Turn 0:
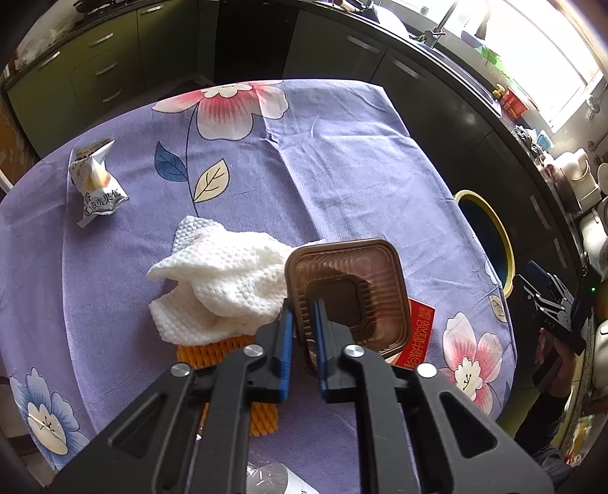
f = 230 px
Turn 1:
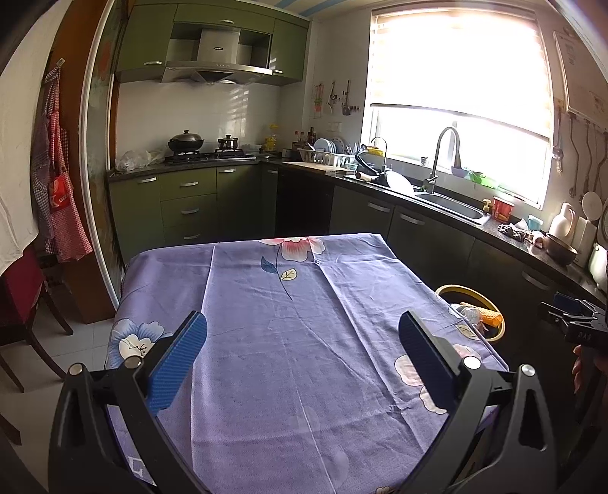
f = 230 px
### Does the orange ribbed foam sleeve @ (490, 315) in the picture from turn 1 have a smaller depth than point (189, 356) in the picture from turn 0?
No

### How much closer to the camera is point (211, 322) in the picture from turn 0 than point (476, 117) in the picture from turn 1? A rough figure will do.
85cm

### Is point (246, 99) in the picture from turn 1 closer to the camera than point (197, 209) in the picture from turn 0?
No

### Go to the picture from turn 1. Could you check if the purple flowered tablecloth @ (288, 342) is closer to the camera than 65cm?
Yes

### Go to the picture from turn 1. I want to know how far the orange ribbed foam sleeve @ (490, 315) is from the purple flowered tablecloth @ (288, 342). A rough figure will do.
Approximately 50cm

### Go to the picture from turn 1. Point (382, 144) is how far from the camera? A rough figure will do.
Approximately 160cm

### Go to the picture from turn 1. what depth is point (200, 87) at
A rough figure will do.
Approximately 166cm

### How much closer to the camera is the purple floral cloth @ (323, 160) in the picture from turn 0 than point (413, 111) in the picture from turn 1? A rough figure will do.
110cm

